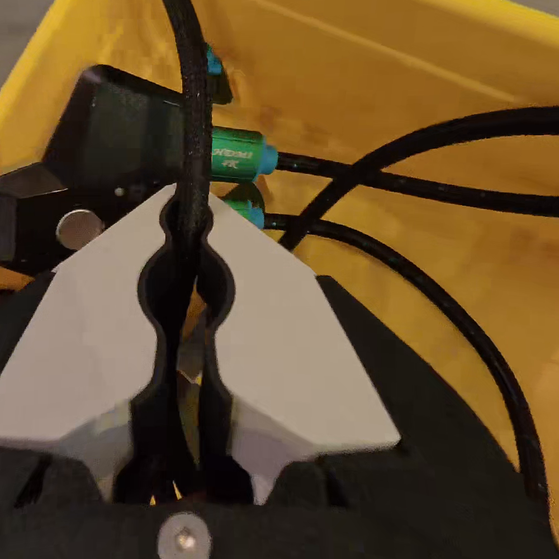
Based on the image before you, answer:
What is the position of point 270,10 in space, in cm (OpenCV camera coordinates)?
(-0.3, -8.8, 14.1)

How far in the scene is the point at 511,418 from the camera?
0.629 ft

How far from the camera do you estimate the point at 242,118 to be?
0.210 m

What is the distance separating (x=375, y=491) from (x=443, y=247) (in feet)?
0.513

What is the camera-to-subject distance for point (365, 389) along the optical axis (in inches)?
3.08

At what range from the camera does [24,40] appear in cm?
23.0

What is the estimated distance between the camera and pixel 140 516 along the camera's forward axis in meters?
0.053

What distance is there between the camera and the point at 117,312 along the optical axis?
81mm

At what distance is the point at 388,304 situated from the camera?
0.680 feet

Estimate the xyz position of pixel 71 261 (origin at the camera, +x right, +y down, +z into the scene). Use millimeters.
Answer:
(-45, -4, 91)

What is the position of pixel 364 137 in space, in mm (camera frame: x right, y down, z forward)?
(33, -59, 191)

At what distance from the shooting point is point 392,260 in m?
0.199

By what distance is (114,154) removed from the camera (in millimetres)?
138
